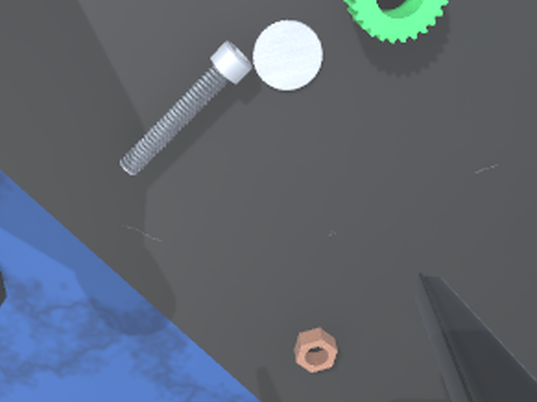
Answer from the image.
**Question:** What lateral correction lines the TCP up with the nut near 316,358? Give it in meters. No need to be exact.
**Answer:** right by 0.03

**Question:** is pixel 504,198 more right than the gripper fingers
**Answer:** yes

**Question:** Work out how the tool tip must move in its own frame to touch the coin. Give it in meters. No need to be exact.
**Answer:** right by 0.02 / up by 0.01 / forward by 0.12

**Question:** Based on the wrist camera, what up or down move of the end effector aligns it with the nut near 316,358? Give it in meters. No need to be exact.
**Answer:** down by 0.12

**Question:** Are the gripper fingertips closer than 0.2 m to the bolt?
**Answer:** yes

